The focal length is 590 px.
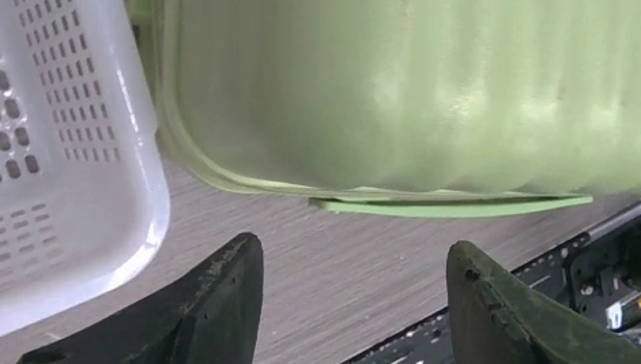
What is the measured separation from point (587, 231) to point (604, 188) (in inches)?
14.90

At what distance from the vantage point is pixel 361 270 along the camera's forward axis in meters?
0.447

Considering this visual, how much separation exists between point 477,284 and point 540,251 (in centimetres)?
46.6

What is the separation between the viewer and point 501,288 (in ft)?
0.329

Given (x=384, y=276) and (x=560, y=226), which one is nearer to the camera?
(x=384, y=276)

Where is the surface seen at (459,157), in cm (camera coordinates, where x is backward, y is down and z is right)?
(-17.4, -0.7, 4.2)

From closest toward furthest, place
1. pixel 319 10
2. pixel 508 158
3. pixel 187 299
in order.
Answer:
1. pixel 187 299
2. pixel 319 10
3. pixel 508 158

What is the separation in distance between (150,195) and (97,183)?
0.046 metres

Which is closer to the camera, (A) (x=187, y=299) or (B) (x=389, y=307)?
(A) (x=187, y=299)

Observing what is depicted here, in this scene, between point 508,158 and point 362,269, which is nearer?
point 508,158

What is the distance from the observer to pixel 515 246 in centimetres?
51.7

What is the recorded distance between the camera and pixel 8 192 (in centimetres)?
33.2

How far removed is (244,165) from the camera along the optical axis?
217 millimetres

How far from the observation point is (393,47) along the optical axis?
0.154 metres

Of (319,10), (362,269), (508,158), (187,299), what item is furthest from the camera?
(362,269)

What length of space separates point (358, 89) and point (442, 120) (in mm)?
27

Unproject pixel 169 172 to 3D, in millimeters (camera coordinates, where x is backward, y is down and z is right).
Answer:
(-374, -6, -93)

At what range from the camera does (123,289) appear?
0.371 metres

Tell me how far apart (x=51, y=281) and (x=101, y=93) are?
0.276 feet

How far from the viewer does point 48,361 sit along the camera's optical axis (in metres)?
0.069

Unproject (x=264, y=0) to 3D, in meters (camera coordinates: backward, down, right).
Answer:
(-0.162, -0.050, -0.015)

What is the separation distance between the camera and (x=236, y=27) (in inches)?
7.06

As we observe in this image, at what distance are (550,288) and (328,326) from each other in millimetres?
235
